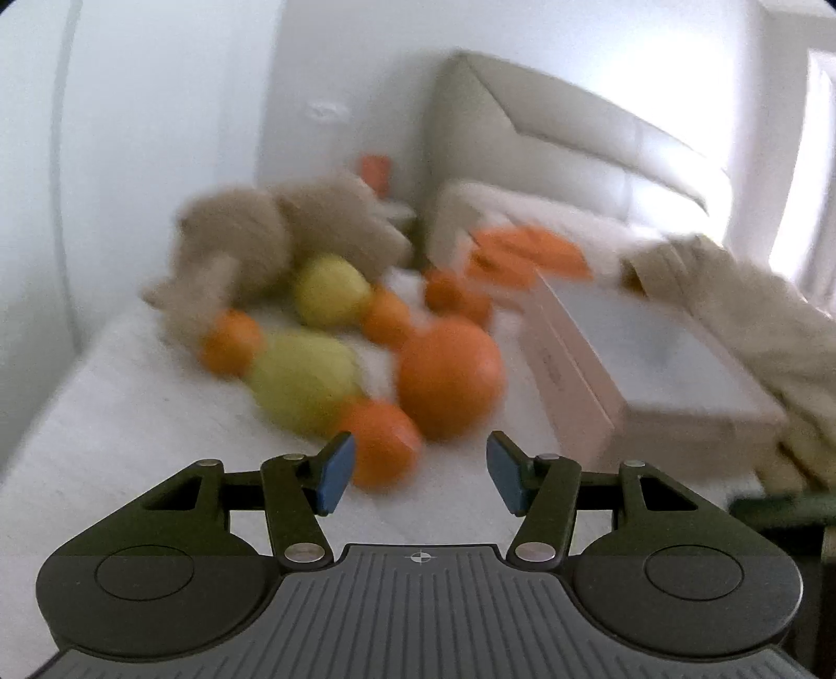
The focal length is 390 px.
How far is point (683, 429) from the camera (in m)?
0.20
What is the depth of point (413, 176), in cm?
157.2
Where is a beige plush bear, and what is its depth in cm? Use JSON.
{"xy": [242, 241], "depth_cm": 27.4}
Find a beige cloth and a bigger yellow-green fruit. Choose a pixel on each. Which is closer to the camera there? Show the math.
Beige cloth: at (700, 274), depth ~ 38.3 cm
Bigger yellow-green fruit: at (303, 378), depth ~ 19.6 cm
Compare the depths: 19.6 < 38.3
Closer to the camera: bigger yellow-green fruit
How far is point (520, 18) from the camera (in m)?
1.22
